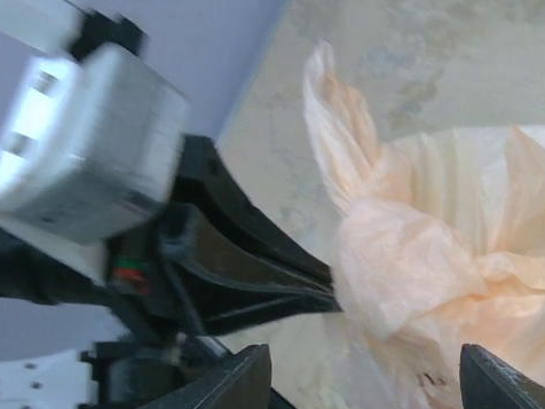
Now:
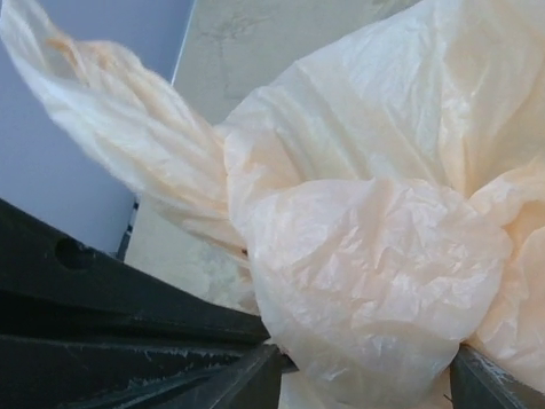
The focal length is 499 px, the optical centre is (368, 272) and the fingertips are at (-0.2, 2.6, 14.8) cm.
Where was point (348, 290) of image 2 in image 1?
[376, 260]
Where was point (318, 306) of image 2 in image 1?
[357, 261]
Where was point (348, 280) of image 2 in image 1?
[379, 255]
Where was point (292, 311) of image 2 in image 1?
[342, 256]
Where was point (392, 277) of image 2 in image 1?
[401, 265]
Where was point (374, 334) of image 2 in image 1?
[373, 287]
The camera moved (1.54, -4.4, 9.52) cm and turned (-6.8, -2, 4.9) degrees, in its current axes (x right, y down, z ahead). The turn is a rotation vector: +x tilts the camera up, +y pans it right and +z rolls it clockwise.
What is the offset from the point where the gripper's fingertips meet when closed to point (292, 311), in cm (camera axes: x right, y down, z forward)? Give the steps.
Match in image 1: (342, 256)
Lens distortion: small
With the camera's turn undone = (342, 256) rotated by (6.8, 2, -4.9) degrees = (355, 198)
Shift in y = 198 - 311 = -113 px
Pixels from centre = 198 - 272 = -74 px
Depth = (focal length · move down - pixels from centre · move ahead) / shift = (499 · (-4.4) - (-74) · 9.52) / (-113) = (-2195.6 - (-704.48)) / (-113) = -1491.12 / (-113) = 13.2 cm
Right of the camera = (x - centre x) · depth / focal length = (292 - 368) · 13.2 / 499 = -2.0 cm
Down from the camera = (y - centre y) · depth / focal length = (311 - 272) · 13.2 / 499 = 1.0 cm
Offset = (right, down, depth) - fingertips = (-2.0, 1.0, 13.2) - (-0.2, 2.6, 14.8) = (-1.8, -1.6, -1.6) cm
If I closed now, would that point be between the fingertips? no
